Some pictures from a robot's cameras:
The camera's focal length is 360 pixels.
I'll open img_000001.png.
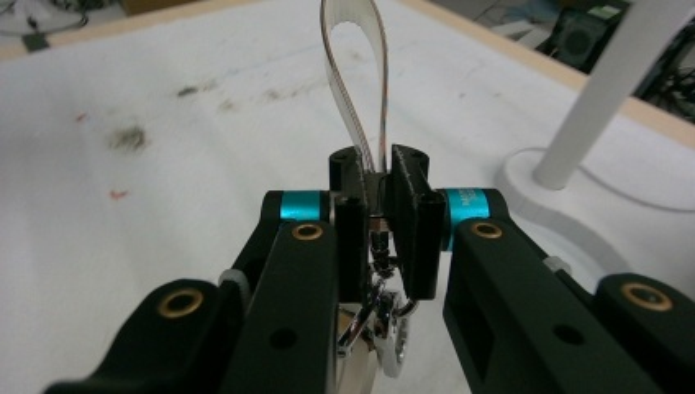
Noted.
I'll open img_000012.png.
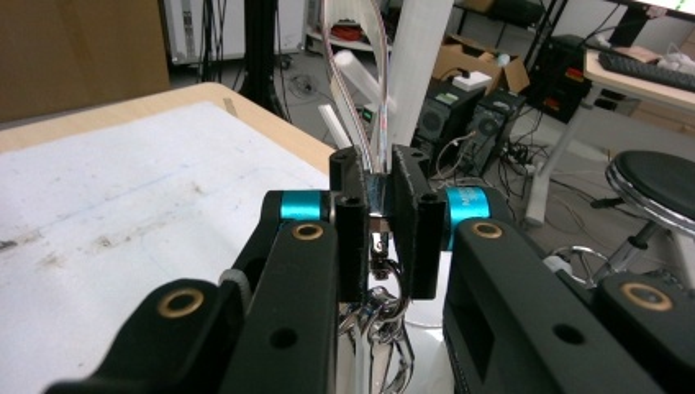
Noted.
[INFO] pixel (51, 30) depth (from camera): 144 cm
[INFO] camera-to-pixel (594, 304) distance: 6 cm
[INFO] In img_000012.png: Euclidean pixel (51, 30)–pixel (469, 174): 187 cm
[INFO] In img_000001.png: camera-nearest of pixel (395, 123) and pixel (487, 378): pixel (487, 378)
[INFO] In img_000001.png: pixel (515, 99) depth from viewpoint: 31 cm
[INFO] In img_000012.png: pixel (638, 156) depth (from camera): 90 cm
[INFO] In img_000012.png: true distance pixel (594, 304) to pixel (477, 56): 253 cm
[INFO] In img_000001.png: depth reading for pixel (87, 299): 18 cm
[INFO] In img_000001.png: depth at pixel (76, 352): 16 cm
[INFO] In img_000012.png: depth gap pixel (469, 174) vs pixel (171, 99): 112 cm
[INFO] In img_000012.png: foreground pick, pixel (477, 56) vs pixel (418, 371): pixel (418, 371)
